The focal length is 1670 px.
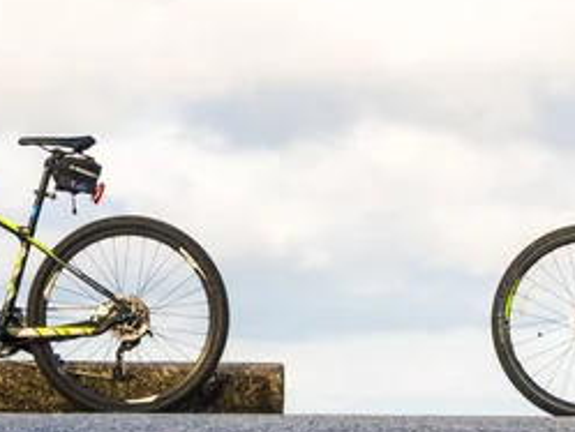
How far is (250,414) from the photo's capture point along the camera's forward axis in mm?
8814

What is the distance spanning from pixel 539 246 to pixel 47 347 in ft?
8.93

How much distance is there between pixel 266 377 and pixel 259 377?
0.13 ft

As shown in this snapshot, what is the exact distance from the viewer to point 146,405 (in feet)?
29.8

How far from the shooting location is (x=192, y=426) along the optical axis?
275 inches

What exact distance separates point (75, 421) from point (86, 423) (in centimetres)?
26

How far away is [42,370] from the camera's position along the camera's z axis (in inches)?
360

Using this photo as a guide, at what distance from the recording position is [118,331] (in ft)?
29.8

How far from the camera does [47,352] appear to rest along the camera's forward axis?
9.11 meters

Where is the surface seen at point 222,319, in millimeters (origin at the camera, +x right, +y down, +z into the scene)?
(-344, 557, 9022)

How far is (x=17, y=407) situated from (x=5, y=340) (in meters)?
0.88

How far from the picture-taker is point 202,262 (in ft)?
29.6

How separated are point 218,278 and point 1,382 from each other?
5.66 ft

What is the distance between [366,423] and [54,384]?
2.54 m

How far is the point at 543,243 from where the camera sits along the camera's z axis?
9129 mm

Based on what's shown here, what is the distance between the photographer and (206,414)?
28.9 feet

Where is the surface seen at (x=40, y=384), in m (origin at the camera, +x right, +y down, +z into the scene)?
(-1.43, 0.98, 9.88)

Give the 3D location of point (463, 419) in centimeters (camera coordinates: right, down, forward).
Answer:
(83, 96, 789)
